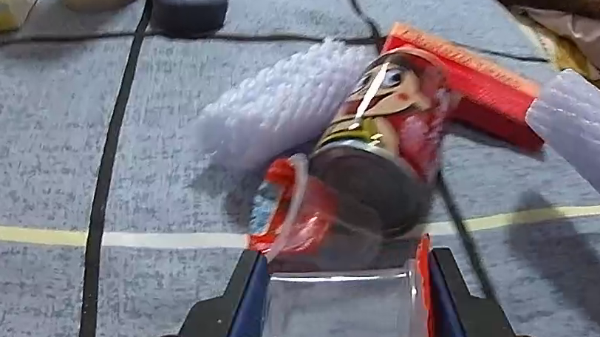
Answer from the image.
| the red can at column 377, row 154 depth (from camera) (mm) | 164 |
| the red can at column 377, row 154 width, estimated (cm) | 4.6 |
